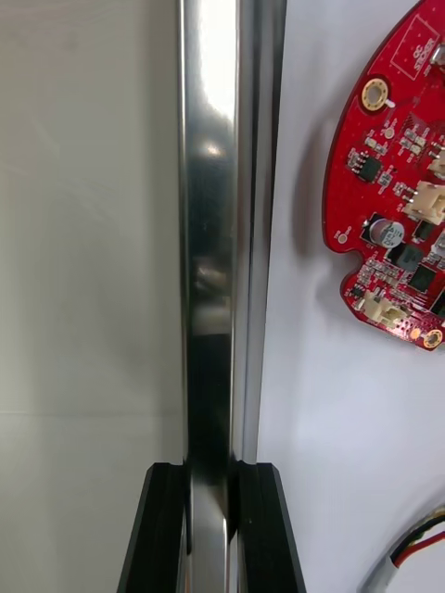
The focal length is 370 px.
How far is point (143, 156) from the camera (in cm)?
10.0
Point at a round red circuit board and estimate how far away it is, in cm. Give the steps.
Location: (399, 213)
Edges: (383, 41), (383, 331)
Apparent size = 331 - 41 = 290 px
True size ≈ 7.5 cm
Distance from the camera = focal length × true size / apparent size = 370 × 7.5 / 290 = 9.6 cm
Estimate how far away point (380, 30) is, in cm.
9.2
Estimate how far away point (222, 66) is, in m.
0.07
